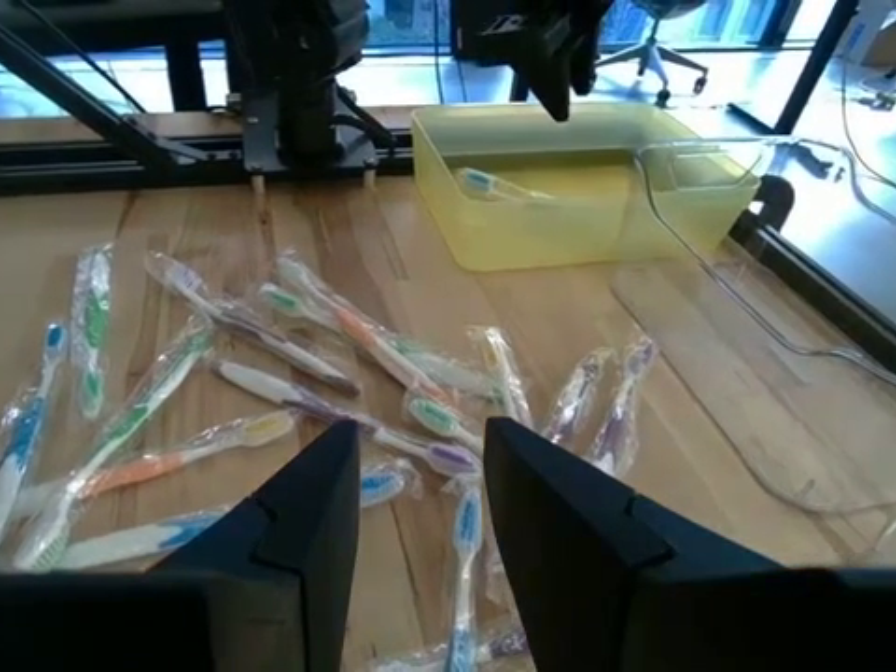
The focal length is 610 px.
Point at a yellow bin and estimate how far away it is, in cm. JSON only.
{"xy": [568, 159], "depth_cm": 62.3}
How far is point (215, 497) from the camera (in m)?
0.314
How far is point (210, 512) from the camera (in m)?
0.307
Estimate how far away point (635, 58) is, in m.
3.416
